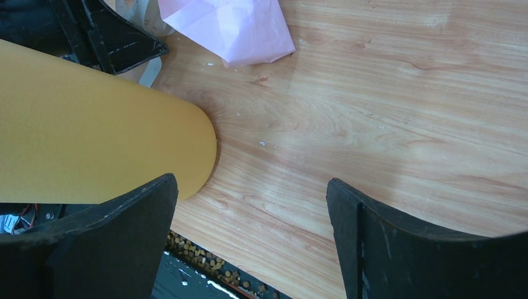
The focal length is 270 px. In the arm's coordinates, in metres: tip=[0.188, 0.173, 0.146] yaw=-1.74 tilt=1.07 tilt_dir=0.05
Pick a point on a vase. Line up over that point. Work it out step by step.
Vase: at (93, 134)
Where the gripper would land: (306, 183)
Error right in the picture ≈ -0.112 m
Error up in the picture ≈ 0.033 m
Picture right, in the arm's axes = (cos(yaw), sin(yaw)) = (cos(-1.74), sin(-1.74)) = (-0.168, -0.986)
Picture up, in the arm's axes = (-sin(yaw), cos(yaw)) = (0.986, -0.168)
Move = error right × picture right + error up × picture up = -0.112 × (-0.168, -0.986) + 0.033 × (0.986, -0.168) = (0.051, 0.105) m
New position = tip + move = (0.188, 0.173) + (0.051, 0.105) = (0.239, 0.278) m
Length of the move = √(0.051² + 0.105²) = 0.117 m
Already lined up (within 0.02 m)? 0.117 ≥ 0.02, so no
